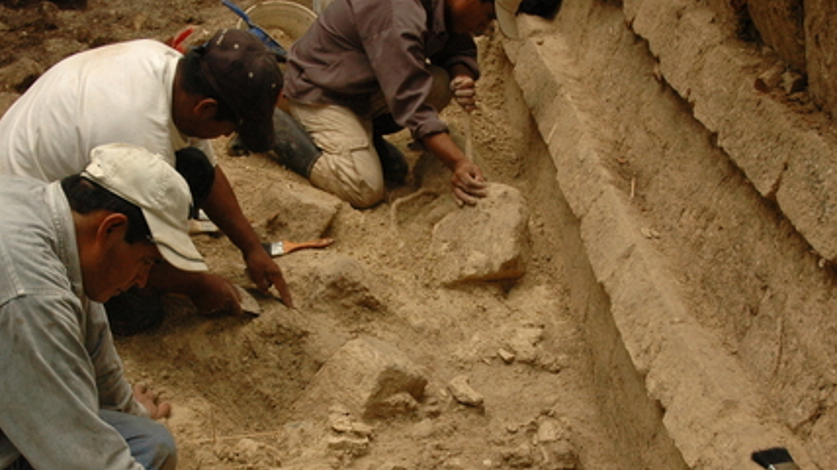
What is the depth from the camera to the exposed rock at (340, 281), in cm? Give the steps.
Edges: (293, 275), (388, 279)
True size across the line of sight ≈ 39.4 cm
Size in the image = √((388 − 293)² + (279 − 275)²) = 95 px
Focal length ≈ 880 px
Distance = focal length × true size / size in the image = 880 × 39.4 / 95 = 365.0 cm
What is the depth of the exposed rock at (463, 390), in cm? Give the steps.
Edges: (453, 377), (480, 409)
True size across the line of sight ≈ 15.3 cm
Size in the image = √((480 − 453)² + (409 − 377)²) = 42 px
Distance = focal length × true size / size in the image = 880 × 15.3 / 42 = 320.6 cm
